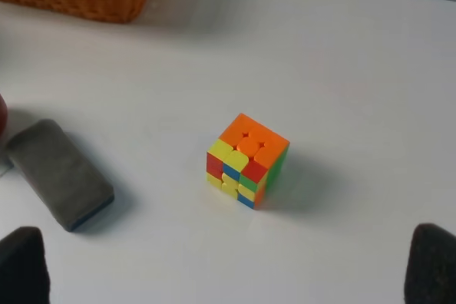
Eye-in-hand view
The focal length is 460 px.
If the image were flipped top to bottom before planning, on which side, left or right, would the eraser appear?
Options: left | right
left
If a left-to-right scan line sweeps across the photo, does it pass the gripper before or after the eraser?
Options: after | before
after
